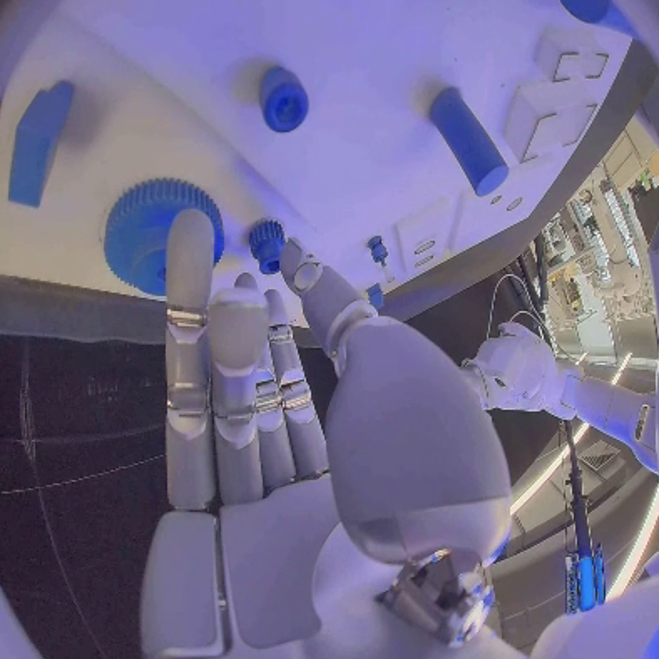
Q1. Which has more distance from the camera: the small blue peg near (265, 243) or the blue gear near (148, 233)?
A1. the small blue peg

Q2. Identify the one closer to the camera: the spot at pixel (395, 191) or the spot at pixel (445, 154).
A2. the spot at pixel (445, 154)

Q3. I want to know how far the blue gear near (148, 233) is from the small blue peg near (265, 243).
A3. 2.5 inches

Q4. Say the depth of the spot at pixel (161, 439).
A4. 20.6 inches

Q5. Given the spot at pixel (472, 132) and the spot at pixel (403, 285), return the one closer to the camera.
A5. the spot at pixel (472, 132)

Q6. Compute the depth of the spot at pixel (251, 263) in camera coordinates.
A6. 6.0 inches

